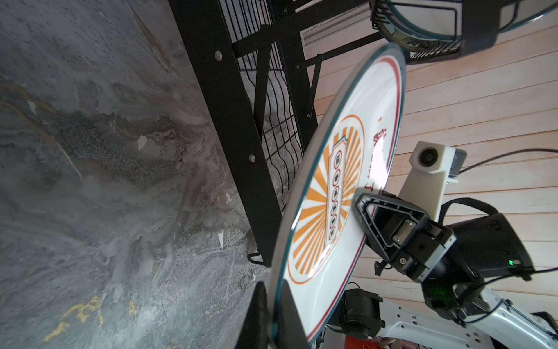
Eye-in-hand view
From the viewpoint of this photo, the spot at (475, 109) is 0.576 meters away.
By my estimate, the spot at (411, 189) is 0.241 meters from the camera.
From the viewpoint of this photo, the spot at (453, 127) is 0.601 meters away.
Along the camera's viewing axis, the spot at (100, 155) is 0.143 meters out.
The straight-line distance between the spot at (475, 109) and the spot at (271, 238) is 0.732 meters.
Comparing how far the spot at (418, 98) and the spot at (140, 212) are from the camera, the nearer is the spot at (140, 212).
